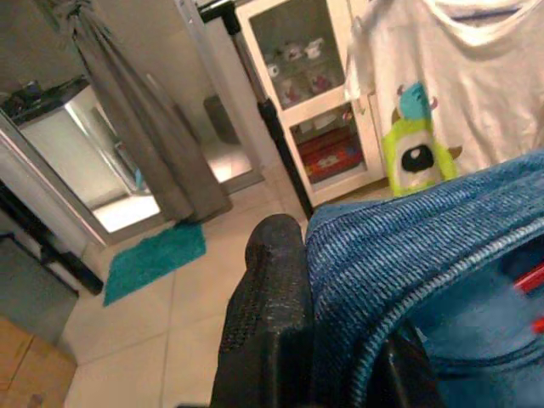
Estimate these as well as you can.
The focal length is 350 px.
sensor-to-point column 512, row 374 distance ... 10 cm
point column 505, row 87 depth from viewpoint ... 57 cm
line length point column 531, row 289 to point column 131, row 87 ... 131 cm
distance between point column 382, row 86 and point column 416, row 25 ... 13 cm
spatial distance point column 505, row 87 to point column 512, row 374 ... 61 cm
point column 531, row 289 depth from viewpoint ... 10 cm
